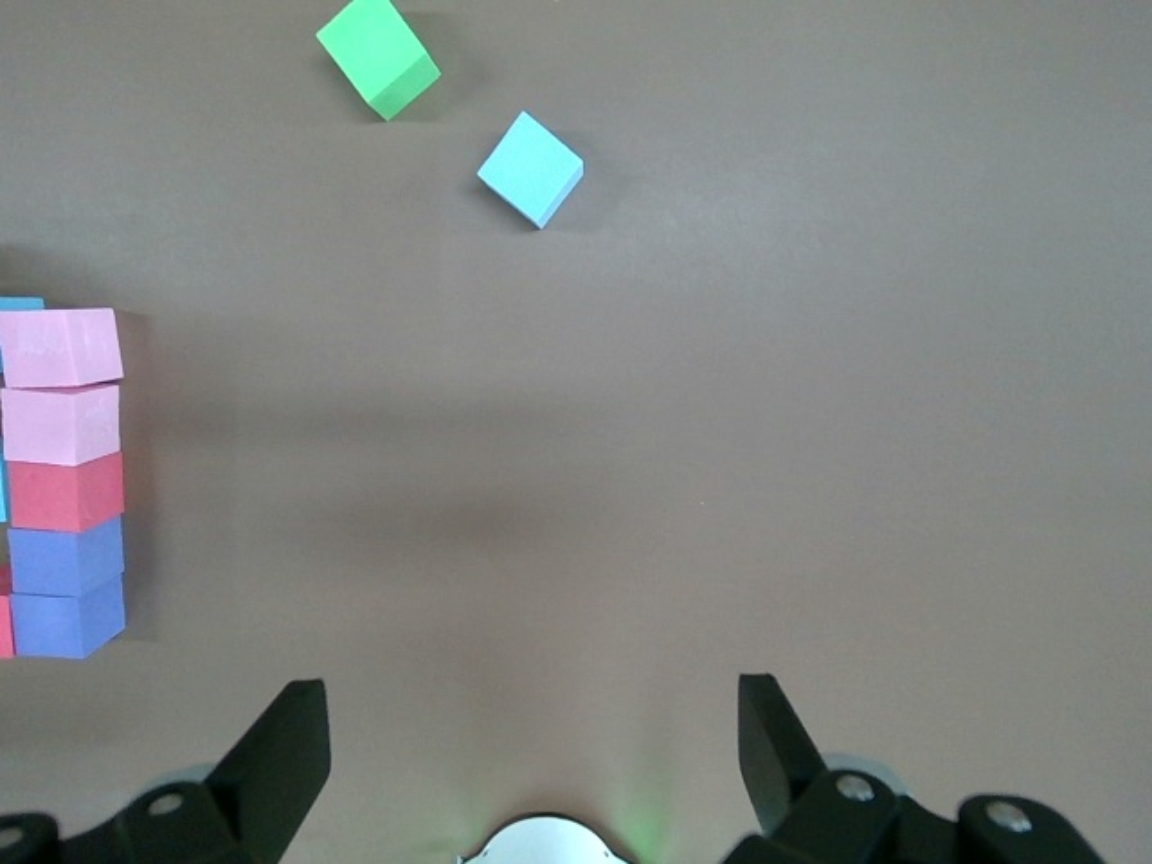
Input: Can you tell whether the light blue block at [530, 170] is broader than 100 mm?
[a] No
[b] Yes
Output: a
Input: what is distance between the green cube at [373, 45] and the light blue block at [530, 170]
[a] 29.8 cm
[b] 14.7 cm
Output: b
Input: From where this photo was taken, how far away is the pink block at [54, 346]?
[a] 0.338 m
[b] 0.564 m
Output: b
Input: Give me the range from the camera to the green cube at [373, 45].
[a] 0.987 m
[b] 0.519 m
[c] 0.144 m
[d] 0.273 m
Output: b
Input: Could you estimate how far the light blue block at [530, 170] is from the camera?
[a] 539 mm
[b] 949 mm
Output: a
